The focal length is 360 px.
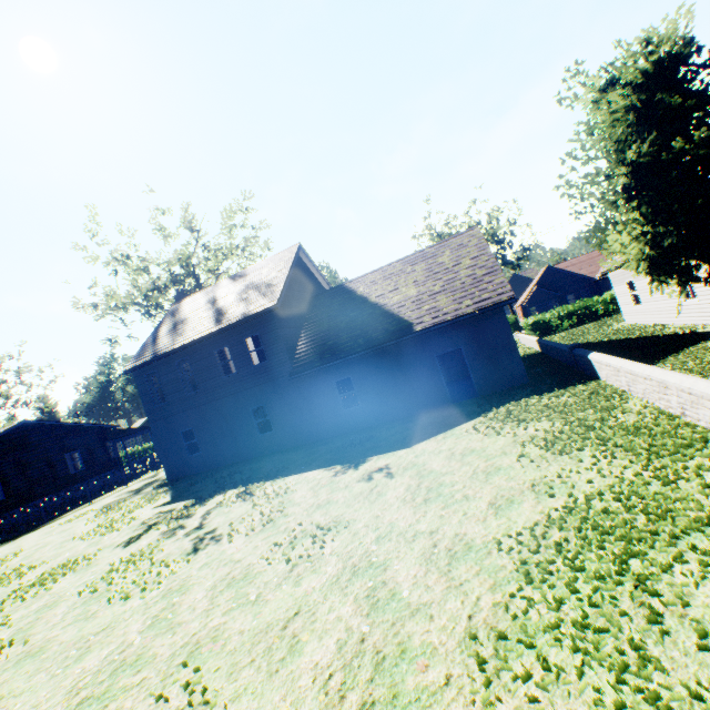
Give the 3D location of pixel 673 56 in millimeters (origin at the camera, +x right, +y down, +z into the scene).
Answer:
(6468, -6063, 7199)

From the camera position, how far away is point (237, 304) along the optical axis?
19719 mm

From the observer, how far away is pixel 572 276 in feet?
174

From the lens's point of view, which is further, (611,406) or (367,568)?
(611,406)

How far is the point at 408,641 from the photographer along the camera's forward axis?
3.74 metres

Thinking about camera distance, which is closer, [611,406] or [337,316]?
[611,406]

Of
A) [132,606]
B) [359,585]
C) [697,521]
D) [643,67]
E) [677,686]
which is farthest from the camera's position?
[643,67]

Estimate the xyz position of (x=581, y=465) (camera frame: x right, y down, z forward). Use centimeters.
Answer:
(398, 193, 622)

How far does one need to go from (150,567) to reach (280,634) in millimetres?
5368

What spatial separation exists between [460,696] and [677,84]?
10944mm

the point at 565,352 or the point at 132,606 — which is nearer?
the point at 132,606

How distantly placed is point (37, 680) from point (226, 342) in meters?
14.6

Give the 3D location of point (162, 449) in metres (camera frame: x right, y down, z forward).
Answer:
(-11.29, 5.57, 20.83)

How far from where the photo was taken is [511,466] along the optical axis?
7.13 m

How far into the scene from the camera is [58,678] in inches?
204

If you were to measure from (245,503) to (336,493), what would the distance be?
359 cm

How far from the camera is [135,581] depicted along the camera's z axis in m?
7.69

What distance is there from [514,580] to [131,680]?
5032 millimetres

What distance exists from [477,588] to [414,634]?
911 mm

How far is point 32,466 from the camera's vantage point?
81.8 feet

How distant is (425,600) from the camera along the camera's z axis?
425cm

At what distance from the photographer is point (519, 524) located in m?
5.13

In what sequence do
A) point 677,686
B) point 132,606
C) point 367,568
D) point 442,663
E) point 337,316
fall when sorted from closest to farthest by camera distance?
point 677,686 → point 442,663 → point 367,568 → point 132,606 → point 337,316
